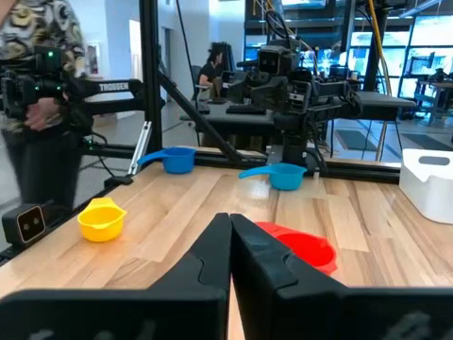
(1) Lining up with the red cup — what's the left/right and up/down move for the gripper?
Solution: Right by 12.4 cm, then down by 16.5 cm.
(2) Suppose you drive the end effector forward by 35 cm. Would you still come up short of the red cup?
Solution: No.
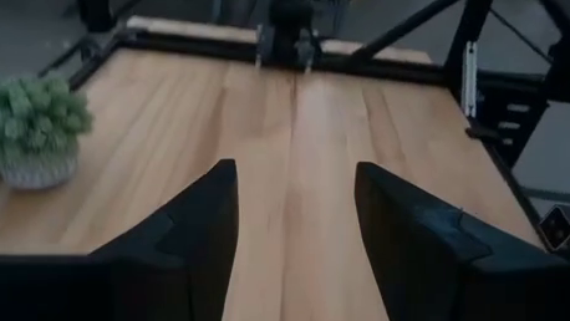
(3) Suppose you drive the end effector forward by 10 cm. Would you still come up short of the green spiky plant?
Solution: Yes.
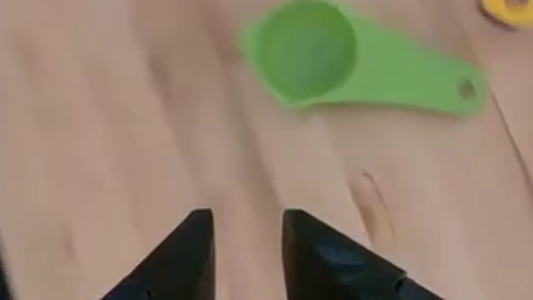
(4) Suppose you drive the end effector forward by 30 cm. Would you still come up short of the small green plastic measuring cup?
Solution: No.
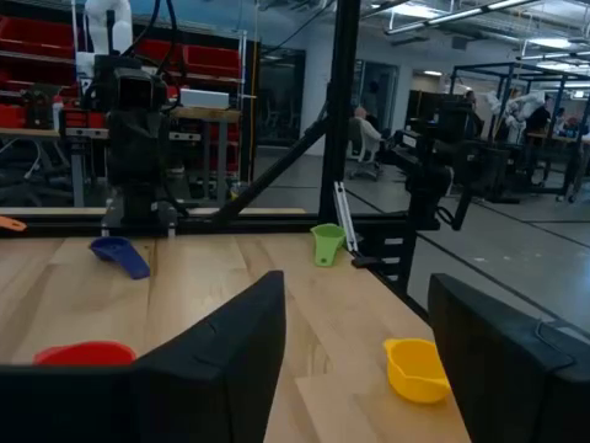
(5) Suppose you drive the end effector forward by 41 cm. Would you still come up short of the red cup @ column 90, row 352?
Solution: No.
